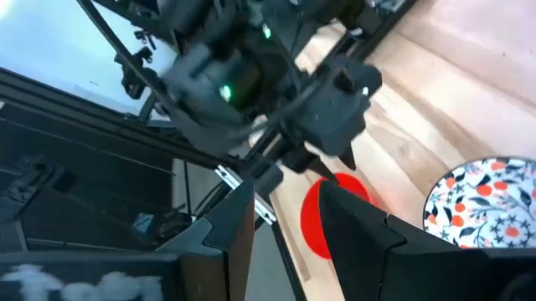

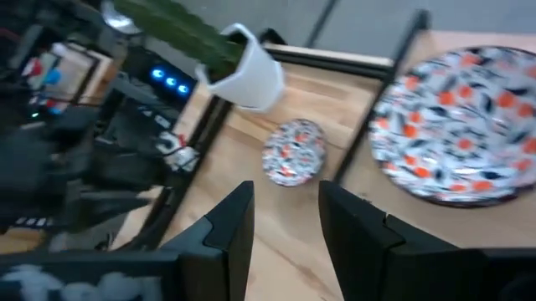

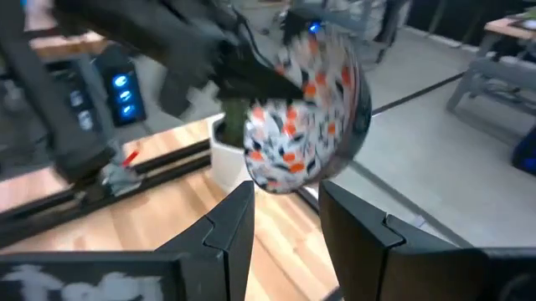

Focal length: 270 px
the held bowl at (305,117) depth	9.8 inches
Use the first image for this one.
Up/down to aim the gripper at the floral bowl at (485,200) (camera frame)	down
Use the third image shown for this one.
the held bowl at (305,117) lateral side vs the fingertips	right
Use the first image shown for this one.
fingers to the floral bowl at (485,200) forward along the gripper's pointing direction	5.4 inches
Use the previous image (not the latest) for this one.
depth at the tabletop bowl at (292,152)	20.3 inches
